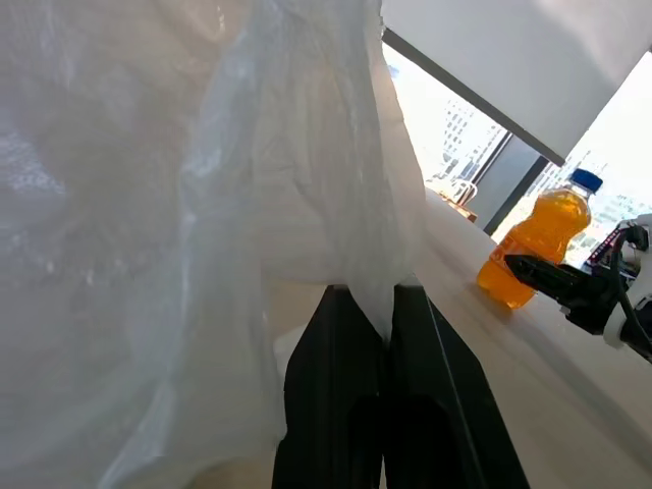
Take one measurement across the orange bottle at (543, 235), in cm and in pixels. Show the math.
Physical size ≈ 5.0 cm
Edges: (524, 220), (564, 253)
Size in pixels = sqrt((564 - 524)^2 + (253 - 220)^2) = 52 px
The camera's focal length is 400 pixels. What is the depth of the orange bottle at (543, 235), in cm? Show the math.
Distance = focal length * physical size / size in pixels = 400 * 5.0 / 52 = 38.5 cm
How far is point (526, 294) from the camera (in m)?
0.409
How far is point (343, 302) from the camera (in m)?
0.071
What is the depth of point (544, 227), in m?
0.399
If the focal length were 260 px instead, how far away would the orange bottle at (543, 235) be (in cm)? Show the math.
Distance = focal length * physical size / size in pixels = 260 * 5.0 / 52 = 25.0 cm
